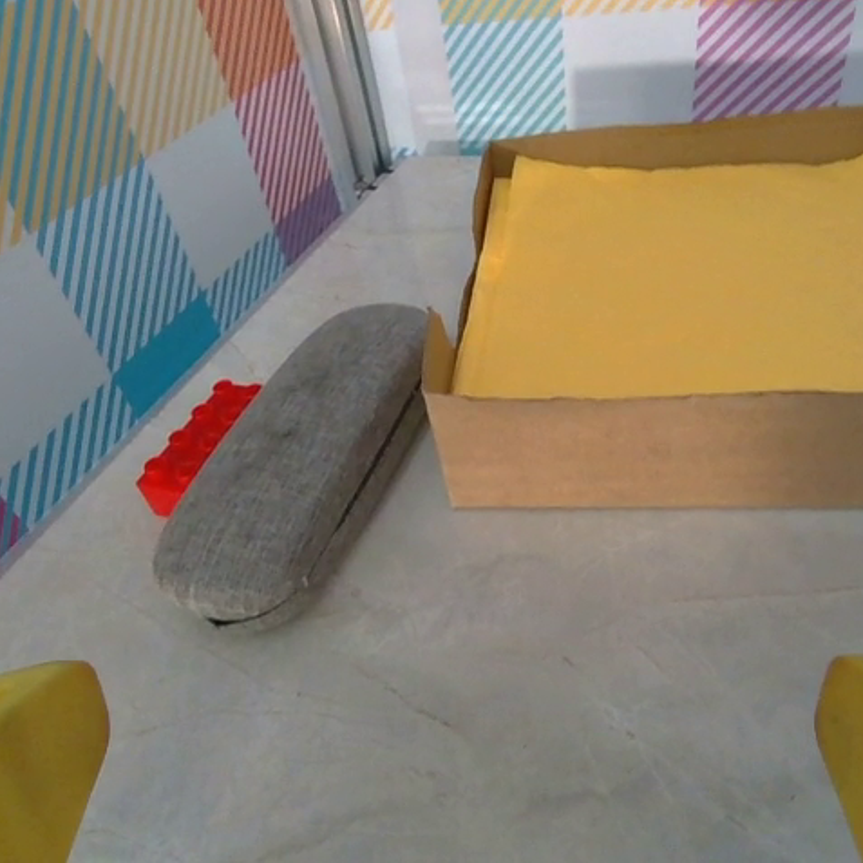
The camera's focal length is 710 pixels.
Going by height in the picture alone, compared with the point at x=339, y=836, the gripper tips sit higher.
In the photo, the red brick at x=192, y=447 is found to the left of the gripper.
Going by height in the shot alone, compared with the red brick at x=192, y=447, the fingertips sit lower.
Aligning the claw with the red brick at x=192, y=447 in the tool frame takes 10.5 cm left and 5.9 cm down.
